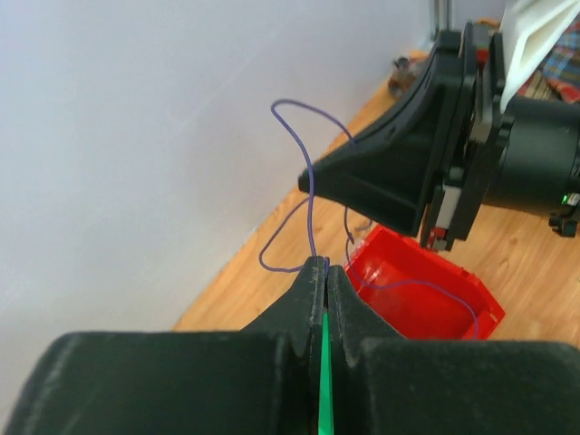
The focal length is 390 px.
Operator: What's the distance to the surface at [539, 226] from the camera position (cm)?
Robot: ~49.5cm
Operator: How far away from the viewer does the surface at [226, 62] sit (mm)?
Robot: ~461mm
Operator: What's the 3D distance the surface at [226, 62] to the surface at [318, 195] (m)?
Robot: ~0.285m
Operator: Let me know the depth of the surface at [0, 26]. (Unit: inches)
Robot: ~12.3in
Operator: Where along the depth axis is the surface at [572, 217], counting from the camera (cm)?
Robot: ~17.3cm
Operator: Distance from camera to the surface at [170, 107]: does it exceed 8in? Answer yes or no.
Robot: yes
